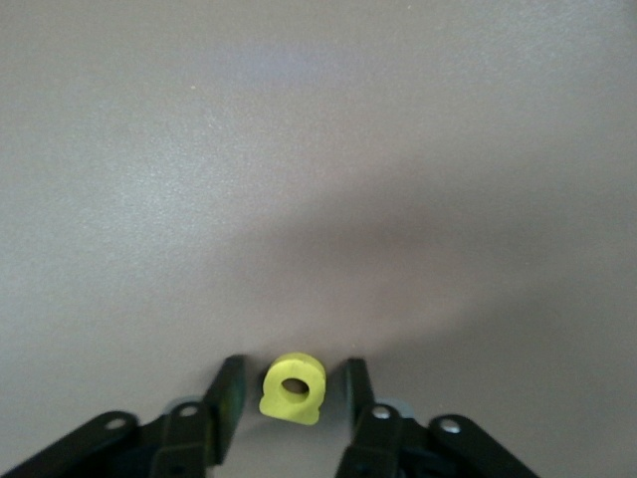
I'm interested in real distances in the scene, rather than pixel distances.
point (205,186) to point (215,171) dist = 0.7 cm
est. distance point (57,271) to point (181,318) = 5.4 cm
camera depth of point (57,271) = 15.6 cm
point (17,31) ↔ point (135,136) distance = 6.0 cm
